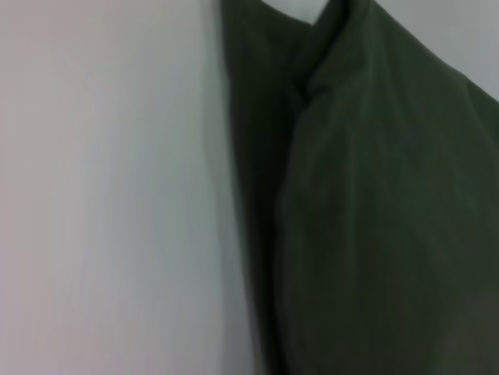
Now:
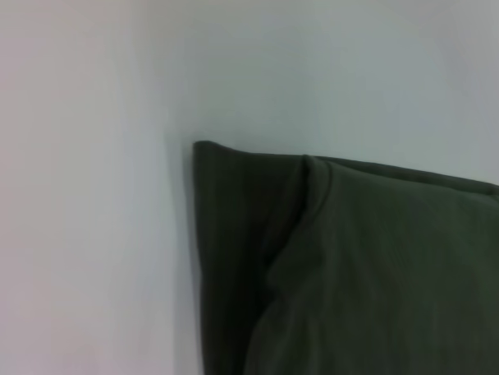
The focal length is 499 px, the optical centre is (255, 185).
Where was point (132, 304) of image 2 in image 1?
[147, 337]
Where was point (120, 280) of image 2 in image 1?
[132, 305]
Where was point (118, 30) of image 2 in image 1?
[139, 30]
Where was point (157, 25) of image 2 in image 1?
[180, 32]
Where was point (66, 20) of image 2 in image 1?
[83, 13]
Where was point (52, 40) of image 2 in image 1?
[66, 29]
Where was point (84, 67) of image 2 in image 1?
[101, 61]
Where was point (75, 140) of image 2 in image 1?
[86, 135]
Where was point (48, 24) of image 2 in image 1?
[63, 13]
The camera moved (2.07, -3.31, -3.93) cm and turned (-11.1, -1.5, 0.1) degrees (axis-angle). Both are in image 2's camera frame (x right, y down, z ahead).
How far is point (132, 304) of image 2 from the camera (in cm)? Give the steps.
Match in image 1: (147, 337)
Lens distortion: small
With the camera's turn undone = (147, 337) rotated by (11.1, 1.5, -0.1) degrees = (165, 236)
Disparity in y = 236 - 304 = -68 px
Pixels from centre = 236 - 185 = 51 px
Depth = (focal length * move down - pixels from centre * move ahead) / disparity = (499 * (-3.31) - 51 * (-3.93)) / (-68) = (-1651.69 - (-200.43)) / (-68) = -1451.26 / (-68) = 21.3 cm
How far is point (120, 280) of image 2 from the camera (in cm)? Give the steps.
Match in image 1: (132, 305)
Lens distortion: small
With the camera's turn undone = (132, 305) rotated by (11.1, 1.5, -0.1) degrees = (149, 206)
Disparity in y = 206 - 280 = -74 px
Pixels from centre = 206 - 185 = 21 px
Depth = (focal length * move down - pixels from centre * move ahead) / disparity = (499 * (-3.31) - 21 * (-3.93)) / (-74) = (-1651.69 - (-82.53)) / (-74) = -1569.16 / (-74) = 21.2 cm
